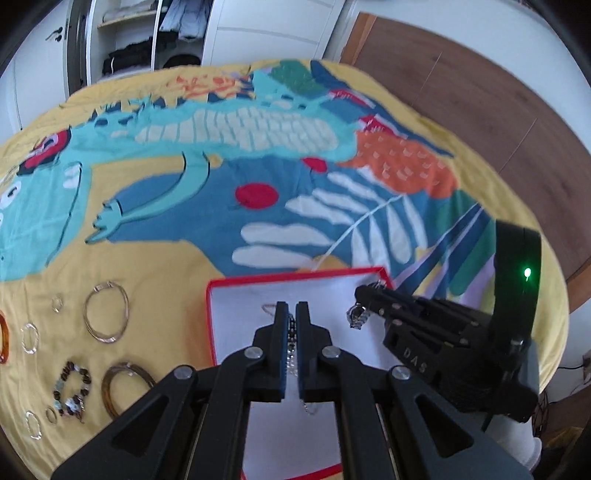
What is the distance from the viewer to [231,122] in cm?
41.9

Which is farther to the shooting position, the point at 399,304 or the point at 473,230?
the point at 473,230

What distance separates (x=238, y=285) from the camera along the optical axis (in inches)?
8.40

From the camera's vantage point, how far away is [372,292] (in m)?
0.182

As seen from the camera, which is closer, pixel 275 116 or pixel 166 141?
pixel 166 141

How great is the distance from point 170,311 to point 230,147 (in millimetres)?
294

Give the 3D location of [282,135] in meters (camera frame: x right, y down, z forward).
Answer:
(-0.022, -0.237, 0.432)

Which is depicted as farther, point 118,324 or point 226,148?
point 226,148

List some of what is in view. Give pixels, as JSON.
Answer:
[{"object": "beaded bracelet", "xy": [71, 387]}, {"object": "open wardrobe", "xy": [154, 37]}, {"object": "silver bangle", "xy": [106, 316]}, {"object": "wooden headboard", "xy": [498, 122]}, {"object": "chain", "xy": [291, 345]}, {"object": "amber ring", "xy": [3, 340]}]

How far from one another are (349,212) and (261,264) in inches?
6.73

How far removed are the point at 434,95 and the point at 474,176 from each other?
499 millimetres

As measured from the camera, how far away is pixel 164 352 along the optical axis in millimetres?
179

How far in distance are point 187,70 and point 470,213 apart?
1045 mm

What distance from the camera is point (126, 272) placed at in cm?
20.8

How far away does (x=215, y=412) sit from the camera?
4.5 centimetres

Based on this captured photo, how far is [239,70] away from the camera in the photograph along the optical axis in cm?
67.0

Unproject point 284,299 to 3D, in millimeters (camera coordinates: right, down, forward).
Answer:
(-9, 56, 245)

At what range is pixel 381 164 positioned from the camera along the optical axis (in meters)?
0.432
